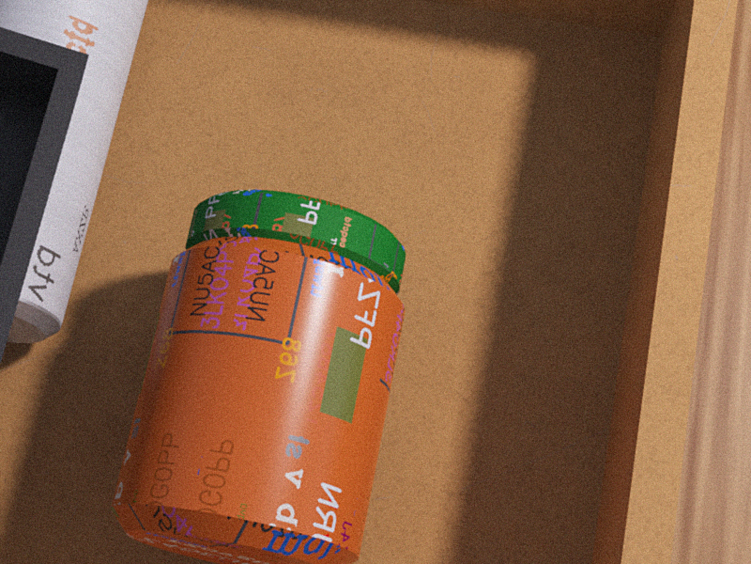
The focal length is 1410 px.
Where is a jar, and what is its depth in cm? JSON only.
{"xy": [266, 384], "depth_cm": 39.0}
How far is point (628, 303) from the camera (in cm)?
46.8
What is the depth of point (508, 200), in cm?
48.4
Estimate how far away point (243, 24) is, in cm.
50.8
